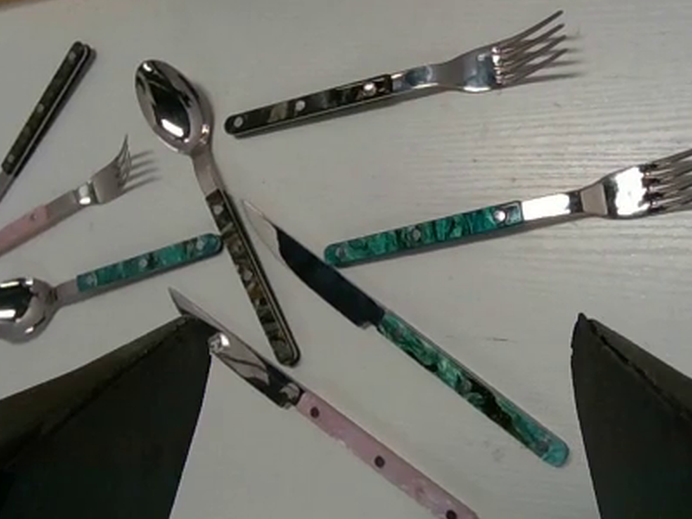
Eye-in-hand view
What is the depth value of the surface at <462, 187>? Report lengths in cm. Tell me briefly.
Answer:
35.0 centimeters or so.
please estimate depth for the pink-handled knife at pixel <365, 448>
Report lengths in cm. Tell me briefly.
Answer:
The pink-handled knife at pixel <365, 448> sits about 36.1 centimeters away.
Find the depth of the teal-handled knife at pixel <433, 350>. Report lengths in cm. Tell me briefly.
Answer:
I'd estimate 34.5 centimeters.
